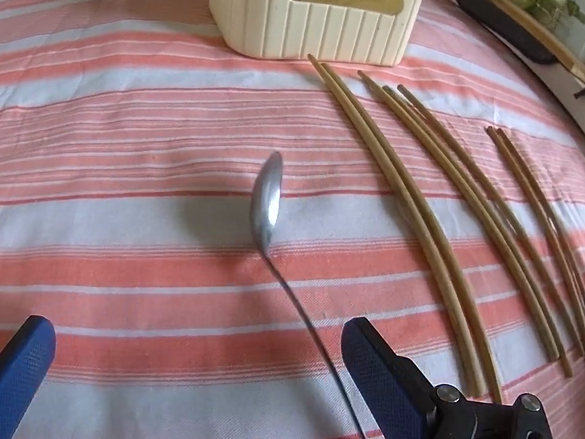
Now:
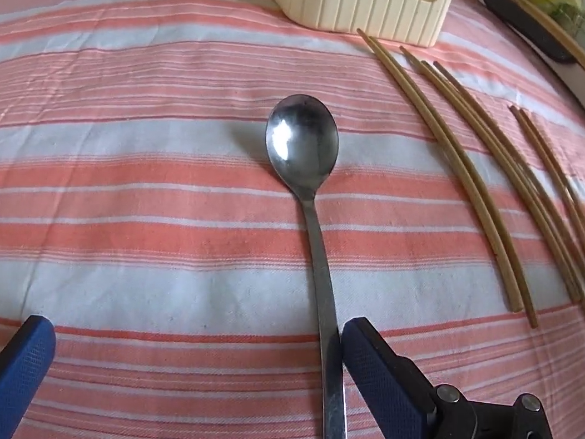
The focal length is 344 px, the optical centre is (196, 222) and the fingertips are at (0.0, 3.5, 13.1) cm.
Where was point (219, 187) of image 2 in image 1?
[121, 287]
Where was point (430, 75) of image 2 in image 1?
[391, 104]
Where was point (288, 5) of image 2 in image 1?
[229, 33]
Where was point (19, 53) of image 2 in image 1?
out of view
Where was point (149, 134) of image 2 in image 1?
[55, 220]
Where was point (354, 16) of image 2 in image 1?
[304, 40]
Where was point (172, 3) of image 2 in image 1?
[100, 43]
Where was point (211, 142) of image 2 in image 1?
[118, 227]
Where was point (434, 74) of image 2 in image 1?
[397, 102]
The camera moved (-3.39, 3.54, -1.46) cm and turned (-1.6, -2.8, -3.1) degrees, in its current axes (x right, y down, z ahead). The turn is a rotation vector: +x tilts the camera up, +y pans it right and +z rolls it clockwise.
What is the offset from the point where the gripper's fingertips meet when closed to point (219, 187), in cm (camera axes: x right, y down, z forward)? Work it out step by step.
Same point in image 1: (121, 287)
Lens distortion: small
Without the rotation = (121, 287) rotated by (1.6, 2.8, 3.1) degrees = (136, 273)
Parallax in y = 273 - 187 = 86 px
Pixels from centre = 273 - 222 = 51 px
Depth = (focal length · move down - pixels from centre · move ahead) / parallax = (344 · 3.54 - 51 · (-1.46)) / 86 = (1217.76 - (-74.46)) / 86 = 1292.22 / 86 = 15.0 cm
Right of the camera = (x - centre x) · depth / focal length = (219 - 196) · 15.0 / 344 = 1.0 cm
Down from the camera = (y - centre y) · depth / focal length = (187 - 222) · 15.0 / 344 = -1.5 cm
From the fingertips = (right, down, depth) - fingertips = (1.0, -1.5, 15.0) - (0.0, 3.5, 13.1) = (1.0, -5.0, 1.9) cm
Between the fingers? no
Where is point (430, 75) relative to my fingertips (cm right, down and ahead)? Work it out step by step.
Same point in image 1: (391, 104)
Lens distortion: too large to triangulate
Depth by eye ≈ 20.3 cm
Right of the camera ≈ 18.1 cm
Down from the camera ≈ -11.3 cm
From the fingertips = (right, down, depth) - fingertips = (18.1, -11.3, 20.3) - (0.0, 3.5, 13.1) = (18.1, -14.8, 7.2) cm
Between the fingers? no
